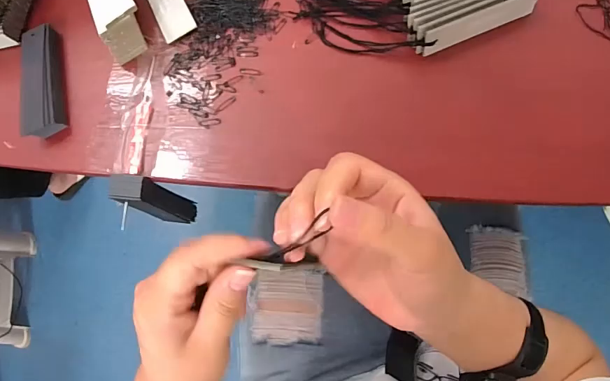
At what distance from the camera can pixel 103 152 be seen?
0.347 m

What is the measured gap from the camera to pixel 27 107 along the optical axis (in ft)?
1.108

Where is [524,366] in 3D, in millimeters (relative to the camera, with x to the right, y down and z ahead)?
(165, 134, 272)

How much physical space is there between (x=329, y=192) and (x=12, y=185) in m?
1.032

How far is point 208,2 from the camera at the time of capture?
0.368 metres

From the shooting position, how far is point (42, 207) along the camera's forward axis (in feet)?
3.765

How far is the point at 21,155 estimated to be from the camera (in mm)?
360

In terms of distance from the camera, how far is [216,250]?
221 millimetres

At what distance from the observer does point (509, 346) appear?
26.4 centimetres

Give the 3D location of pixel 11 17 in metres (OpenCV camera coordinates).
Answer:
(-0.323, -0.187, 0.366)

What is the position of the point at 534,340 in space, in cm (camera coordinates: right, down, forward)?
(16.7, 11.1, 26.7)

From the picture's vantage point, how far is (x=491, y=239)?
543 mm

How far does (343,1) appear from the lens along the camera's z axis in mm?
352
